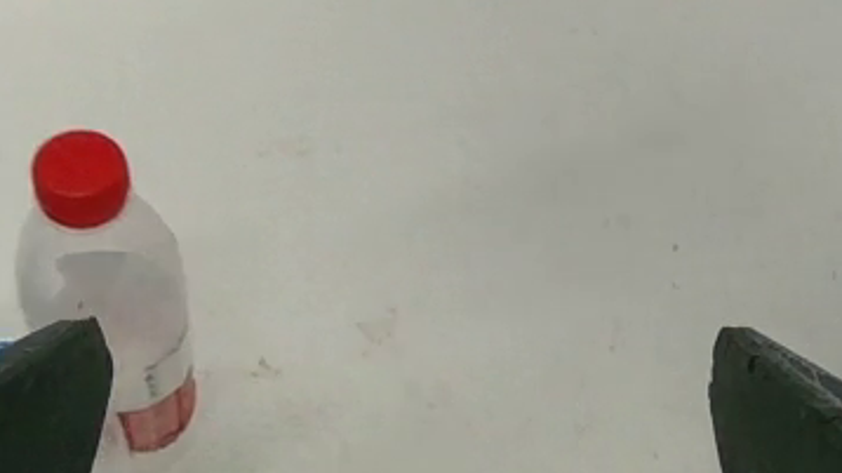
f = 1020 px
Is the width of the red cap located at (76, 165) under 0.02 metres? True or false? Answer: false
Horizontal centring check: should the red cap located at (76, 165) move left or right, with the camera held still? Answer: right
